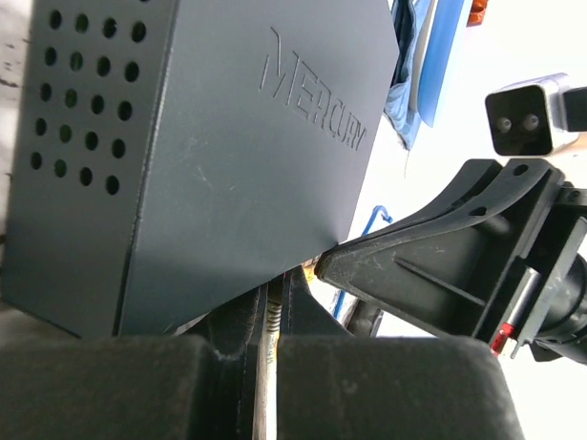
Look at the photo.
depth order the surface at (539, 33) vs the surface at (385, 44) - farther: surface at (539, 33)
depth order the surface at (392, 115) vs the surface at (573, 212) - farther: surface at (392, 115)
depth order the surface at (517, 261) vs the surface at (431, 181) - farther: surface at (431, 181)
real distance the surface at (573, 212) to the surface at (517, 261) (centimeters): 3.6
